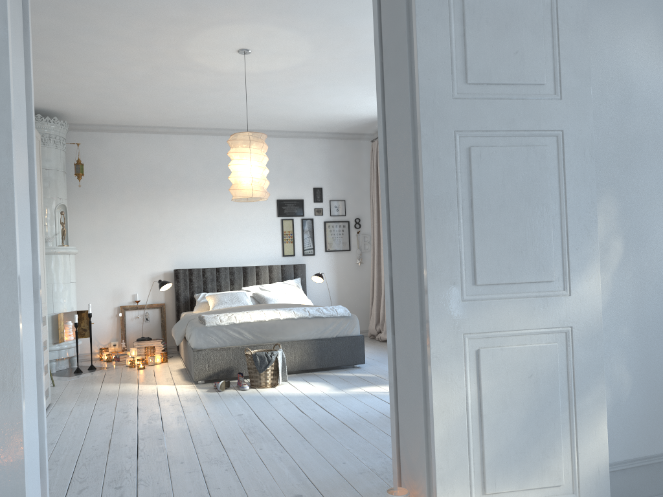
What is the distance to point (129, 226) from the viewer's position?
7044 millimetres

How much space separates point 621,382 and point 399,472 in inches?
38.8

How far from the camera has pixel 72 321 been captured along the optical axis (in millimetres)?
6444

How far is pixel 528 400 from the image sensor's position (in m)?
2.06

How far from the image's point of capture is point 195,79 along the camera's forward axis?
5.40 m

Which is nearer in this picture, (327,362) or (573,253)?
(573,253)

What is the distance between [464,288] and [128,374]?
15.4ft

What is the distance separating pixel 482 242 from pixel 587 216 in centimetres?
42

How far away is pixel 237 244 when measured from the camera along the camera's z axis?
24.5 ft

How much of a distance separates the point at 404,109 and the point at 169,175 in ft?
18.4

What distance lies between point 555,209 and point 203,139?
19.5 feet

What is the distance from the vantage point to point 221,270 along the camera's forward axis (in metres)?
7.23

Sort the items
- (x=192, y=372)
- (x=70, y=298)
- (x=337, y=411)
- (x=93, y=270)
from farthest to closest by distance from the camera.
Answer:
1. (x=93, y=270)
2. (x=70, y=298)
3. (x=192, y=372)
4. (x=337, y=411)

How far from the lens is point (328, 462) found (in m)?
3.00

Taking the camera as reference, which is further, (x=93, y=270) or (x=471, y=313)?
(x=93, y=270)

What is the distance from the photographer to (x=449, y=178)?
2023mm

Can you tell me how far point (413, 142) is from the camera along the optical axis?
208 centimetres

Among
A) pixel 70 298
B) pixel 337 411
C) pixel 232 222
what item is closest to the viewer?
pixel 337 411

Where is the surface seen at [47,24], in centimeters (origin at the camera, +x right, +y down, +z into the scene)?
(-201, -167, 407)

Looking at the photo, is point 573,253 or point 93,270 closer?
point 573,253

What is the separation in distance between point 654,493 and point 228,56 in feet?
14.0

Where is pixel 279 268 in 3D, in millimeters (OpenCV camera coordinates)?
(-678, 120, 7464)

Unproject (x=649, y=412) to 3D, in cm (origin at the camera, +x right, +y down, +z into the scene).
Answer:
(133, 64, 240)
